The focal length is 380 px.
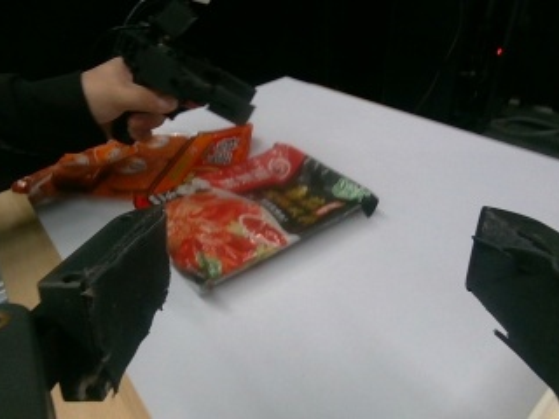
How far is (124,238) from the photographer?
0.077 metres

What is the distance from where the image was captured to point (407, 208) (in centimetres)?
39.2

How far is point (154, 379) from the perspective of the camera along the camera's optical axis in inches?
10.15

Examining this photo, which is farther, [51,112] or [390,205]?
[390,205]

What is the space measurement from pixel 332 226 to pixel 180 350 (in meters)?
0.183

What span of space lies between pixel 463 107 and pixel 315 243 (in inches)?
66.27

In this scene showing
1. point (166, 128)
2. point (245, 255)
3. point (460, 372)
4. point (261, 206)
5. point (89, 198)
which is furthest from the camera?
point (166, 128)

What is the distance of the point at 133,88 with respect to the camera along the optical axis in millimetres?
346

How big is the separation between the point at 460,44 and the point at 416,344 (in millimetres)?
1531

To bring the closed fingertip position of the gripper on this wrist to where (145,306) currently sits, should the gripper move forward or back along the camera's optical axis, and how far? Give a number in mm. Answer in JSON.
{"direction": "back", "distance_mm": 30}

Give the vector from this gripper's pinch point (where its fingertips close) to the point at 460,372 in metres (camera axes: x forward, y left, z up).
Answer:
(0.135, -0.110, -0.099)

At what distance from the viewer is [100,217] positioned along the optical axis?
1.347 feet

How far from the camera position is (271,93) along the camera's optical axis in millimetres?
683

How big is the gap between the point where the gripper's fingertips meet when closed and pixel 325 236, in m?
0.256

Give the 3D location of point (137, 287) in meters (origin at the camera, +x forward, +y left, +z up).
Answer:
(0.078, 0.029, -0.016)

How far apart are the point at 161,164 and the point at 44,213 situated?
0.140m

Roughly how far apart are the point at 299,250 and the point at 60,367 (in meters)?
0.291

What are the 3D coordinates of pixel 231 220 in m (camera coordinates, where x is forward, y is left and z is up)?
(0.336, 0.042, -0.010)

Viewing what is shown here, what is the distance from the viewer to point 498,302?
0.084 metres

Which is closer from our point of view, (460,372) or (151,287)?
(151,287)

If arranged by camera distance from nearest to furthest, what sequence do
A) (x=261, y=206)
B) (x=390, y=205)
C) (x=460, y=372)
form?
(x=460, y=372) < (x=261, y=206) < (x=390, y=205)

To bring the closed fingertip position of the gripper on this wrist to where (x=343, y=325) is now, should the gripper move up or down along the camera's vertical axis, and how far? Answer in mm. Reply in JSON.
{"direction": "down", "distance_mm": 78}

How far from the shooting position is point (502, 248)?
81mm

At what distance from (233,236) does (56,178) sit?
0.270m

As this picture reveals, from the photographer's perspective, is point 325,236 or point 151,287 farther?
point 325,236

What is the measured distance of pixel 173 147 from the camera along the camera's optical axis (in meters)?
0.499

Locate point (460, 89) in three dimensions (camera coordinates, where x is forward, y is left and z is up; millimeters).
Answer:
(1677, -804, 532)
